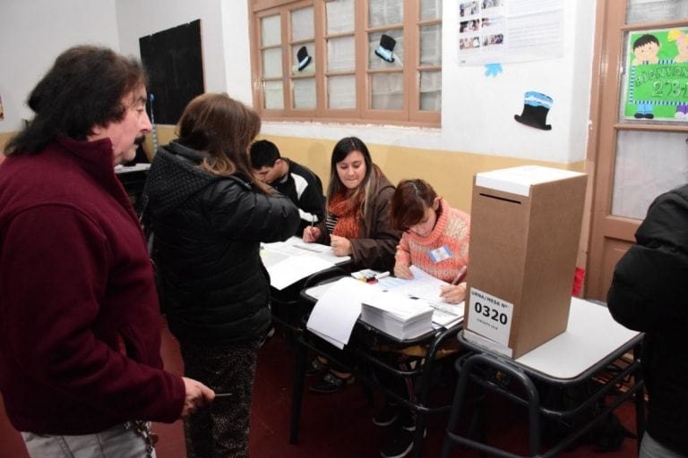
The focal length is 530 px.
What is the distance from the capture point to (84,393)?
3.07 feet

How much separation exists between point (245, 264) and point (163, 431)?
120 centimetres

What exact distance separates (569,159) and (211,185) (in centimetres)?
160

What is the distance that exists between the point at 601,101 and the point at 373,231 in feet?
3.78

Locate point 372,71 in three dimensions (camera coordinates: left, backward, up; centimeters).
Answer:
(-18, -335, 100)

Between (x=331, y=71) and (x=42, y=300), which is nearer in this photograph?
(x=42, y=300)

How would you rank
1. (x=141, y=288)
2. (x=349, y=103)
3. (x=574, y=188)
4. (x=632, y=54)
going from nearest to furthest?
(x=141, y=288) → (x=574, y=188) → (x=632, y=54) → (x=349, y=103)

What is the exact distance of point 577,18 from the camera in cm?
216

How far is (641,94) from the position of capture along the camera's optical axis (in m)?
2.19

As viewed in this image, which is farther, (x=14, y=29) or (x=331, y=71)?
(x=14, y=29)

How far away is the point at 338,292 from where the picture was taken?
180cm

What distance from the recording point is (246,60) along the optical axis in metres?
4.34

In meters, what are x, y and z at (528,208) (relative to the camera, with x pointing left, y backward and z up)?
(-0.44, -1.26, 0.05)

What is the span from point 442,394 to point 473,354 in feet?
3.93

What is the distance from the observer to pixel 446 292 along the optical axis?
1806 millimetres

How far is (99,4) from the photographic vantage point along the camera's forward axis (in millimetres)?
5711

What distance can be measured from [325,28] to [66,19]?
3412mm

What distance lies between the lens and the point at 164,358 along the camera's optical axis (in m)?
3.01

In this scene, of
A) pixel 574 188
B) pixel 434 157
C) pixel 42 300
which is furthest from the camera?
pixel 434 157

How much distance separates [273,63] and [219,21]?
1.70 ft

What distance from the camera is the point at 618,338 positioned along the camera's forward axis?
1502 millimetres

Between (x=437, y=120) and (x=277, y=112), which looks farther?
(x=277, y=112)

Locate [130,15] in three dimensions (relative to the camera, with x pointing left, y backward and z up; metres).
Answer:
(2.22, -5.52, 2.22)
